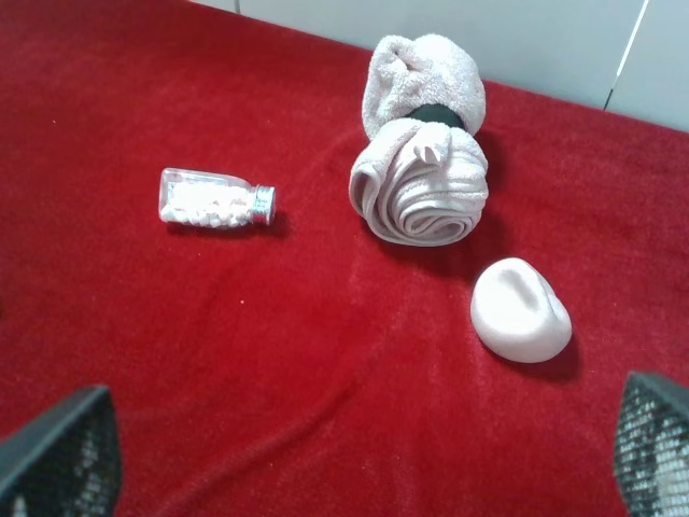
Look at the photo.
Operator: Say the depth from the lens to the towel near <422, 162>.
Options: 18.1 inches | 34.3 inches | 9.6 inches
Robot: 18.1 inches
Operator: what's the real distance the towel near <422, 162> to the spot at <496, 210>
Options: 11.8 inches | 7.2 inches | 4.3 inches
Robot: 4.3 inches
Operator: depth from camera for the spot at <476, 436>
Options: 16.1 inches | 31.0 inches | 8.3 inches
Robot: 16.1 inches
